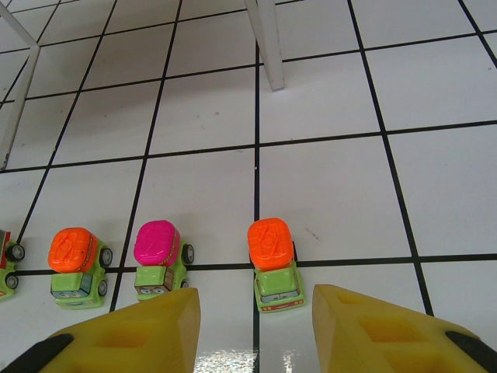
<question>distance from camera to the orange-topped vehicle located at (78, 256) in centimetres? A rough figure will do. Digits only.</question>
<answer>20</answer>
<question>Measure the orange-topped vehicle located at (78, 256) for me, longest side. [centimetres] A rough figure will do. Digits only.</question>
<answer>5</answer>
